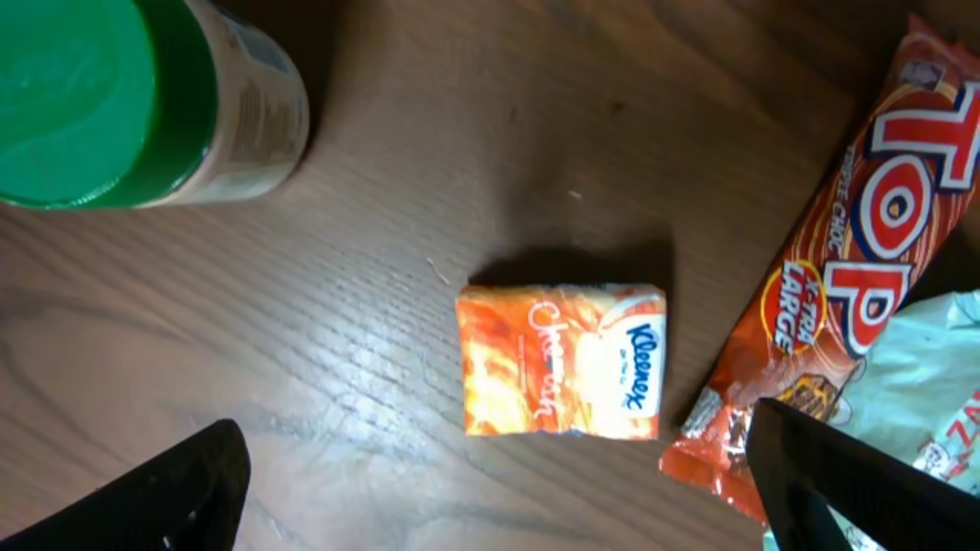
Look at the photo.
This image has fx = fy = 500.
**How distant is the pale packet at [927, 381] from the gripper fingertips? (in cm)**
My estimate: 15.9 cm.

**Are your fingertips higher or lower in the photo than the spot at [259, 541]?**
In the photo, the fingertips appear higher than the spot at [259, 541].

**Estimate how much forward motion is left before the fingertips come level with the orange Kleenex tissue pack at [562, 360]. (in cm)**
7.0 cm or so.

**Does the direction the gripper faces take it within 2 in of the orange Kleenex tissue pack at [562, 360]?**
Yep.

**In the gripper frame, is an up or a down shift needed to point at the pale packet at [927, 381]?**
You'd move down.

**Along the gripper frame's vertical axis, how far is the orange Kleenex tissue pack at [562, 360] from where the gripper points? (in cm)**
It's 2.6 cm down in the gripper's frame.

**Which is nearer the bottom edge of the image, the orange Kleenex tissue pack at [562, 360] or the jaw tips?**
The jaw tips are nearer the bottom of the image than the orange Kleenex tissue pack at [562, 360].

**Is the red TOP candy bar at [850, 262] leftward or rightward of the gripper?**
Hmm, right.

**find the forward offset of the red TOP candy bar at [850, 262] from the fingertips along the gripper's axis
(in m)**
About 0.075 m along the axis.

